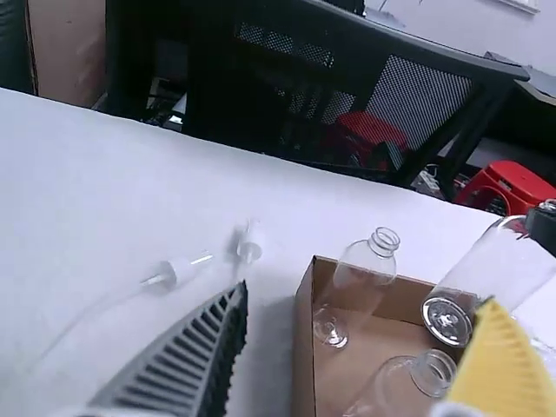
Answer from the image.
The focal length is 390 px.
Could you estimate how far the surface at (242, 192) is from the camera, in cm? Estimated at 45.8 centimetres.
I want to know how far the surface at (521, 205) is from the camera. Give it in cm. Approximately 155.7 centimetres.
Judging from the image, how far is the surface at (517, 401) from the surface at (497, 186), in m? About 1.793 metres.
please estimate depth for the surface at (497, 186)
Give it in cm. 164.6 centimetres, roughly.
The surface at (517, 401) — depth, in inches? Somewhere near 3.2 inches.
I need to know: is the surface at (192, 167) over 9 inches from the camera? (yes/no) yes
